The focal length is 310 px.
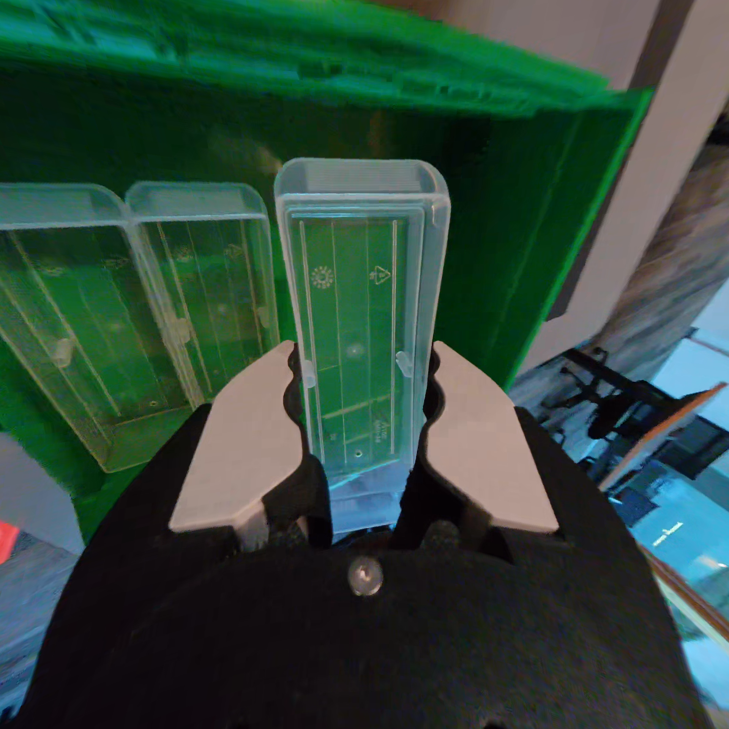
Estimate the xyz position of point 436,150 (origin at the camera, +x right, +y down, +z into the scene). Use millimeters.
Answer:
(49, -145, 208)

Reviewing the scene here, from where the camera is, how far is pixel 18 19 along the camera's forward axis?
75 millimetres

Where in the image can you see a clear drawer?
(361, 300)

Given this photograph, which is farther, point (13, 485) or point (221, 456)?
point (13, 485)

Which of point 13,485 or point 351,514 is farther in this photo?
point 13,485

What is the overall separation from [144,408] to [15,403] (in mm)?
76

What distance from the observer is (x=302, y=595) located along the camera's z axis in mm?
47

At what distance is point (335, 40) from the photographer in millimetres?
85

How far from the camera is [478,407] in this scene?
9.1 centimetres

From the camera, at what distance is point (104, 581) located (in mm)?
52

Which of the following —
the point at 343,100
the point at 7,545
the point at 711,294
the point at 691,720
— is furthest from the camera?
the point at 711,294

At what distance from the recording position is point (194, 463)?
0.239 ft

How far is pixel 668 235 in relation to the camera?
2019mm

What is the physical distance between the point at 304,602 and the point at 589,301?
0.554 m

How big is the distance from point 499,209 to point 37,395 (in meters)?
0.279

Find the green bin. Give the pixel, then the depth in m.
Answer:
[513,197], 0.197 m

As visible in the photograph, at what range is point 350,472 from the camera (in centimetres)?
16.6

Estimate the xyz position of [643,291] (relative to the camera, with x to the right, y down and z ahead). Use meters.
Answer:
(2.152, -0.561, 2.360)
